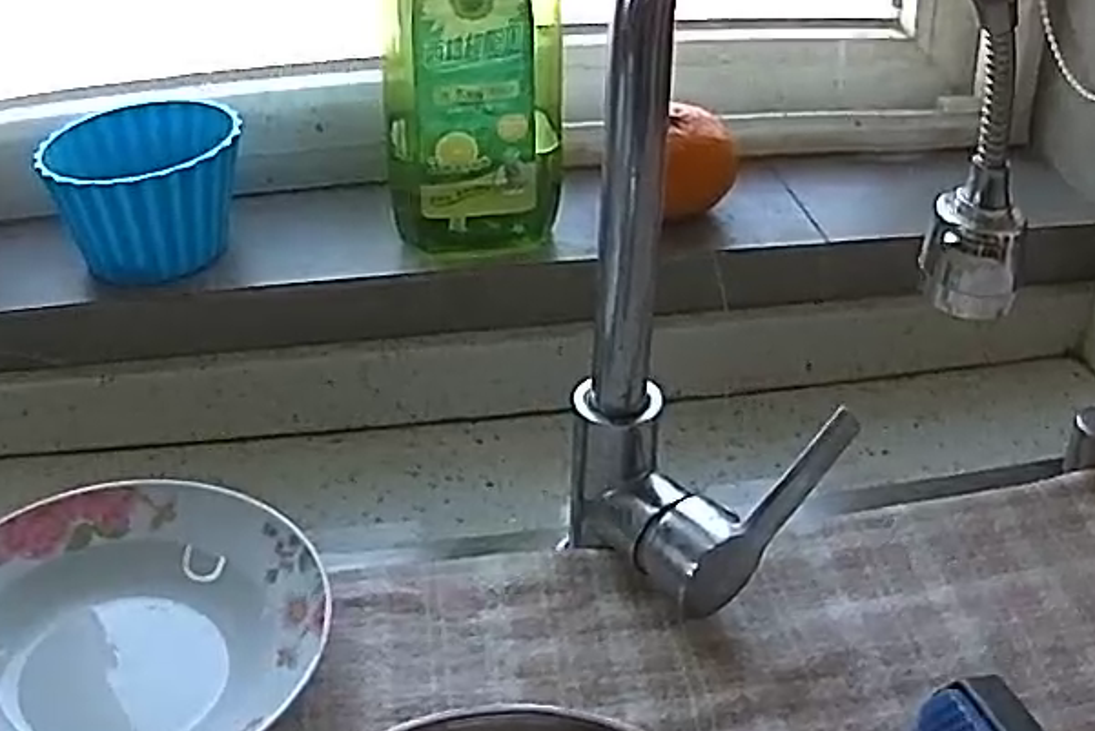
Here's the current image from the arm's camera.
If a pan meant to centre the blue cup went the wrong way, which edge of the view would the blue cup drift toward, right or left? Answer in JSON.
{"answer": "left"}
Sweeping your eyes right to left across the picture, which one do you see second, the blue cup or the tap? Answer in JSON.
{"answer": "the blue cup"}
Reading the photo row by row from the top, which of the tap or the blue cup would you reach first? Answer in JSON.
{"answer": "the blue cup"}
